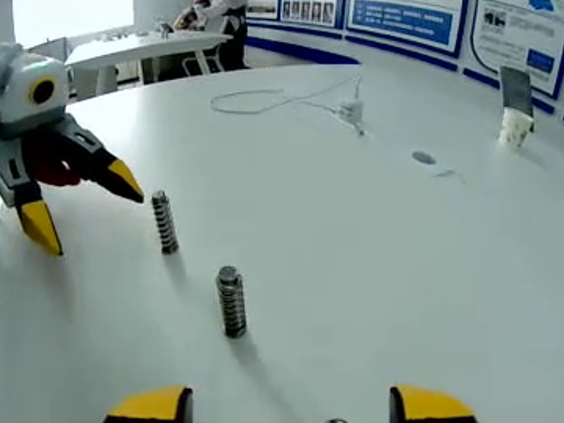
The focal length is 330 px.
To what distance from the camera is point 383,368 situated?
19.5 centimetres

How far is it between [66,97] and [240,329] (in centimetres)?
26.8

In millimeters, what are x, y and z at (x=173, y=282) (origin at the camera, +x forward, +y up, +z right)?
(252, -57, -88)

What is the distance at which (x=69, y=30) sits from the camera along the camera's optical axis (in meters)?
3.102

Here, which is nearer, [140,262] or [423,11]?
[140,262]

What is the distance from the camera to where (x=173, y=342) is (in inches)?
8.14

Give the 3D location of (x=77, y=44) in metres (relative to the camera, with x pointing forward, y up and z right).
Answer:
(3.263, 2.196, -2.630)

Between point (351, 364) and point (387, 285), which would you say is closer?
point (351, 364)

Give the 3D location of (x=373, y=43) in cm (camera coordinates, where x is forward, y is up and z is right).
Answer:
(249.9, 146.0, 76.9)

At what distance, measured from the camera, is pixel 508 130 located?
561 millimetres

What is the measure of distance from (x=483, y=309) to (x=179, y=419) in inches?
10.18

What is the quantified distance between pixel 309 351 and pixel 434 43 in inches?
97.40

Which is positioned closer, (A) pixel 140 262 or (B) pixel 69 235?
(A) pixel 140 262

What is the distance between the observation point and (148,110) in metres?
0.624

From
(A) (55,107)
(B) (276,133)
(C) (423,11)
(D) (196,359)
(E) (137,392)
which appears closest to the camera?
(E) (137,392)

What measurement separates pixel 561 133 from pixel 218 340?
6.896 feet

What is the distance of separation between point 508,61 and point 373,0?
4.237ft

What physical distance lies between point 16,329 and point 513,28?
238.8 centimetres

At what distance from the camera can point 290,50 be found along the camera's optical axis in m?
3.551

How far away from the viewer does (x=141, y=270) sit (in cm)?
26.2

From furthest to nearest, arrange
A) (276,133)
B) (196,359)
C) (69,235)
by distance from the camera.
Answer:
(276,133) → (69,235) → (196,359)

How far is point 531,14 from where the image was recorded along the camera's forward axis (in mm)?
1271

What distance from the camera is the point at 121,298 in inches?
9.25
